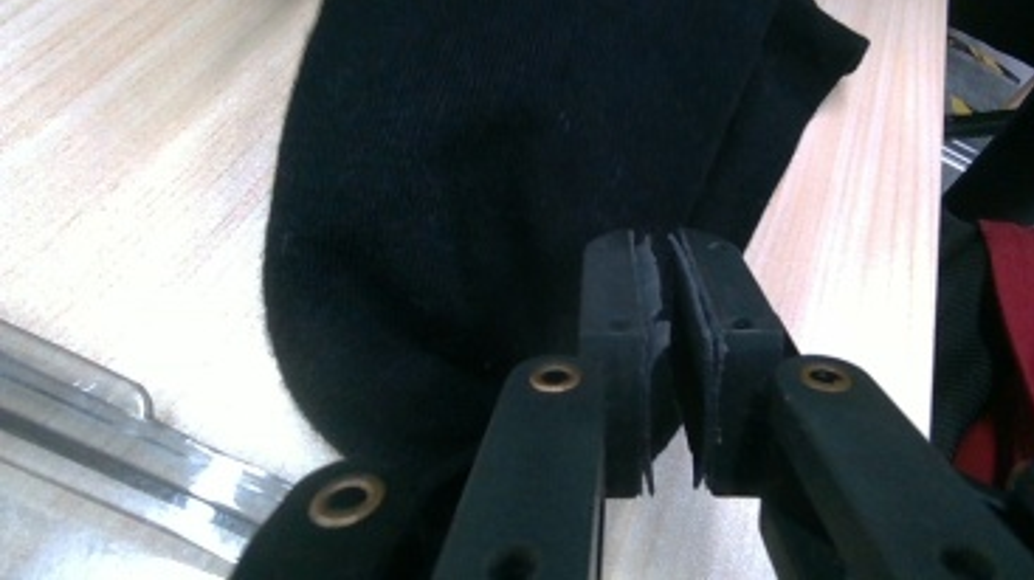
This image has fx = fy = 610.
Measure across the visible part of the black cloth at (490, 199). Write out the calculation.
Physical size ≈ 11.1 cm
Endpoints: (271, 199), (767, 199)
Apparent size = 767 − 271 = 496 px
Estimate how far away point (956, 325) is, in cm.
23.6
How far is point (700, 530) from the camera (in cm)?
11.3
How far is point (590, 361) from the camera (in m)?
0.07
